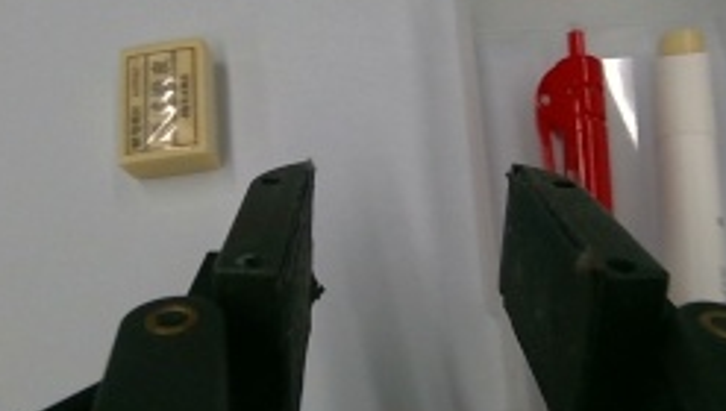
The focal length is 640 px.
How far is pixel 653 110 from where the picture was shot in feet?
0.505

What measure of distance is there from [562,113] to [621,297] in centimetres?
8.9

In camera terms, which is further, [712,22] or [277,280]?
[712,22]

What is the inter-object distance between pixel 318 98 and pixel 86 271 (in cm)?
7.3

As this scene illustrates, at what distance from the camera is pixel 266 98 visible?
16.9 centimetres

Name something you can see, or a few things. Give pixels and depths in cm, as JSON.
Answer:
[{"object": "cream eraser", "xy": [169, 107], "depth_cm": 15.5}, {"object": "red pen", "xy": [583, 130], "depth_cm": 14.9}, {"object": "white pen", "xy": [689, 168], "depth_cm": 14.3}]

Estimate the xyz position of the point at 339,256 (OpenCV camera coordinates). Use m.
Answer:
(-0.006, 0.012, 0.155)

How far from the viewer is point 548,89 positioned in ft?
0.506

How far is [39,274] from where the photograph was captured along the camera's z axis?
158 mm

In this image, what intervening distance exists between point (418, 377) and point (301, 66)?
0.085 meters

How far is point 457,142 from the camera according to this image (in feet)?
0.531

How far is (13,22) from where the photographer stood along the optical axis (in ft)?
0.593

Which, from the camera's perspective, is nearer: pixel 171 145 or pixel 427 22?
pixel 171 145

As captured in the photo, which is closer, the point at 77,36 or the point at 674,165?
the point at 674,165

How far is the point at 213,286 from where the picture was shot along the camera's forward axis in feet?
0.243

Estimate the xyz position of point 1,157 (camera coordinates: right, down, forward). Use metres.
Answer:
(-0.097, -0.013, 0.168)

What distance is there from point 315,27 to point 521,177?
0.321 feet

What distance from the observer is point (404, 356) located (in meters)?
0.147
